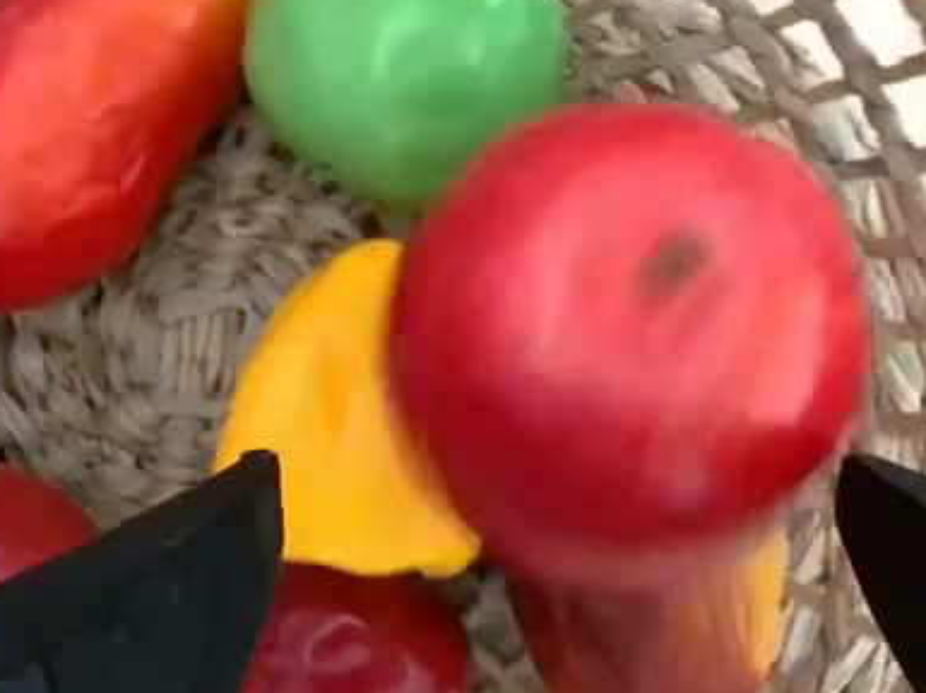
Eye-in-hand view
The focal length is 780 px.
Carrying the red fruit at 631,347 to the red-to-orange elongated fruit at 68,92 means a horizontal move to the left in the frame.
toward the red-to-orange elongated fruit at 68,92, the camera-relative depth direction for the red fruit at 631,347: farther
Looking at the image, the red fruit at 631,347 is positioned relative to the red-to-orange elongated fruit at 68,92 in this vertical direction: down.
